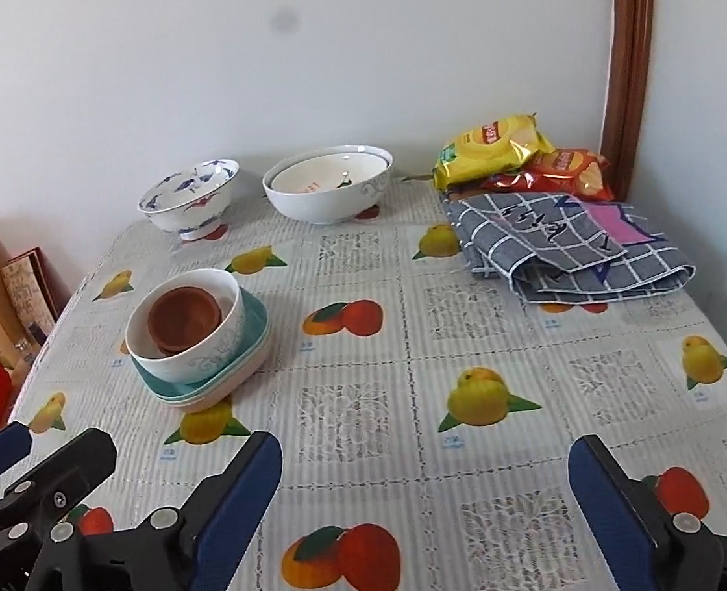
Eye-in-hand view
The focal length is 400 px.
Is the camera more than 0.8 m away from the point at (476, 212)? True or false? False
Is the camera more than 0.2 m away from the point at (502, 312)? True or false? True
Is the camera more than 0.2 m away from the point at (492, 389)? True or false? True
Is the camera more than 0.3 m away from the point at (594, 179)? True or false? True
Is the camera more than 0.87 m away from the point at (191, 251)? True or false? False
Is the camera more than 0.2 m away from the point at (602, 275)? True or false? True
